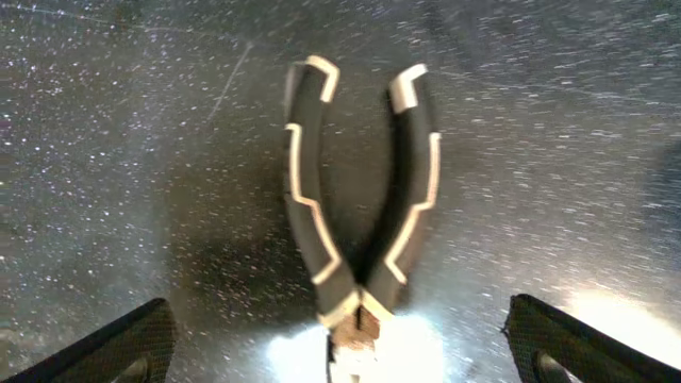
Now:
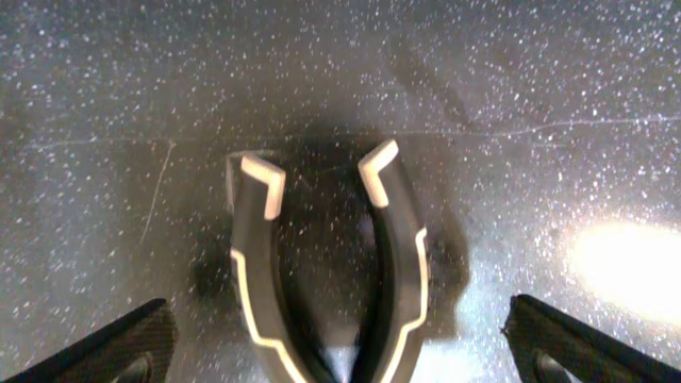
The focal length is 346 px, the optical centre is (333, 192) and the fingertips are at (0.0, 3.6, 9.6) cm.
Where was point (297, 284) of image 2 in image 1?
[328, 175]
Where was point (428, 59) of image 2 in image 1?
[451, 19]
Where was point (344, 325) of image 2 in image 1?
[361, 218]
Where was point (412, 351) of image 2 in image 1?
[418, 230]
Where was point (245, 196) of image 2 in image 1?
[308, 82]
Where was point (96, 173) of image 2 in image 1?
[185, 57]
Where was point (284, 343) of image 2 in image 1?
[319, 204]
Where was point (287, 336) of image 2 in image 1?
[323, 201]
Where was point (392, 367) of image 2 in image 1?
[402, 240]
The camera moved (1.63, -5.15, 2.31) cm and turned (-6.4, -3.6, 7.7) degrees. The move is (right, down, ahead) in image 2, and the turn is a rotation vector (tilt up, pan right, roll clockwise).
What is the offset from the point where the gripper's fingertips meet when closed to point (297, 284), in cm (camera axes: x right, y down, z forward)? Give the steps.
In image 1: (328, 175)
Lens distortion: small
Without the rotation = (328, 175) rotated by (6.4, 3.6, -7.7) degrees = (345, 135)
Disparity in y = 135 - 284 = -149 px
Pixels from centre = 135 - 192 = -57 px
Depth = (focal length · move down - pixels from centre · move ahead) / disparity = (346 · (-5.15) - (-57) · 2.31) / (-149) = (-1781.9 - (-131.67)) / (-149) = -1650.23 / (-149) = 11.1 cm
Right of the camera = (x - centre x) · depth / focal length = (297 - 333) · 11.1 / 346 = -1.2 cm
Down from the camera = (y - centre y) · depth / focal length = (284 - 192) · 11.1 / 346 = 3.0 cm
Offset = (right, down, depth) - fingertips = (-1.2, 3.0, 11.1) - (0.0, 3.6, 9.6) = (-1.2, -0.6, 1.5) cm
Between the fingers? maybe
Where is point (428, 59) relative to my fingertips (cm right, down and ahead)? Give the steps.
In image 1: (451, 19)
Lens distortion: small
Without the rotation = (451, 19) rotated by (6.4, 3.6, -7.7) degrees = (455, -55)
Disparity in y = -55 - 59 = -114 px
Pixels from centre = -55 - 192 = -247 px
Depth = (focal length · move down - pixels from centre · move ahead) / disparity = (346 · (-5.15) - (-247) · 2.31) / (-114) = (-1781.9 - (-570.57)) / (-114) = -1211.33 / (-114) = 10.6 cm
Right of the camera = (x - centre x) · depth / focal length = (428 - 333) · 10.6 / 346 = 2.9 cm
Down from the camera = (y - centre y) · depth / focal length = (59 - 192) · 10.6 / 346 = -4.1 cm
Offset = (right, down, depth) - fingertips = (2.9, -4.1, 10.6) - (0.0, 3.6, 9.6) = (2.9, -7.7, 1.0) cm
Between the fingers? no
